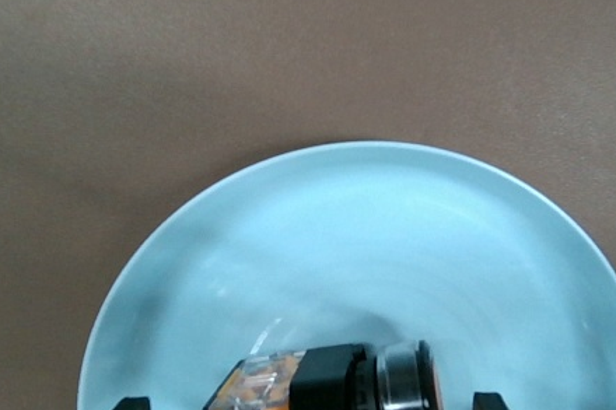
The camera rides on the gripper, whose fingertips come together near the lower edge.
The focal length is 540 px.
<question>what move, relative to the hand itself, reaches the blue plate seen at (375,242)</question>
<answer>Right: 2 centimeters, up: 5 centimeters, forward: 2 centimeters</answer>
